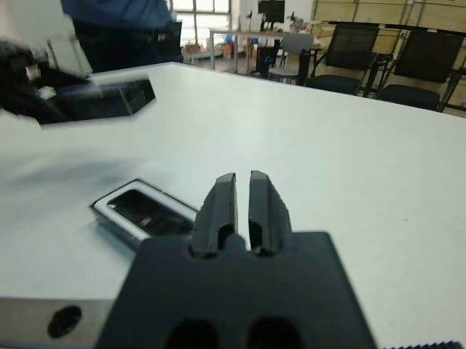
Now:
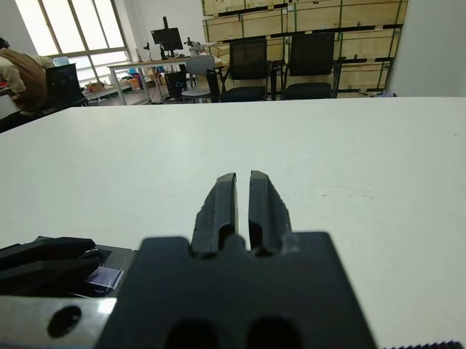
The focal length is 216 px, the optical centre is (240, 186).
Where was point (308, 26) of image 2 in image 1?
[434, 23]
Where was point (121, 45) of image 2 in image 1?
[226, 10]
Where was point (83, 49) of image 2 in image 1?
[191, 7]
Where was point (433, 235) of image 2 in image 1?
out of view
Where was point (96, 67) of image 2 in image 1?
[198, 28]
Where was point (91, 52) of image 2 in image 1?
[197, 13]
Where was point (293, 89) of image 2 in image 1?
[392, 90]
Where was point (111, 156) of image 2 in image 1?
[193, 117]
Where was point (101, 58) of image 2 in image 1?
[204, 20]
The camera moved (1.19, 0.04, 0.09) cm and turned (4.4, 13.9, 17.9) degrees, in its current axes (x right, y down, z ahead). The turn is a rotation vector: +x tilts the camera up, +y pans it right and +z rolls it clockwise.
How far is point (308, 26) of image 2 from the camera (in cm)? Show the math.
Match in image 1: (434, 23)
Lens distortion: too large to triangulate
Estimated depth ≈ 238.9 cm
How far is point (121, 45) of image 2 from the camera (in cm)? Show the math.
Match in image 1: (226, 10)
Lens distortion: small
Corrected for the turn = (226, 10) rotated by (-4.4, -13.9, -17.9) degrees = (121, 45)
Shift in x = 121 − 121 = 0 px, too small to triangulate
Estimated depth ≈ 429.7 cm
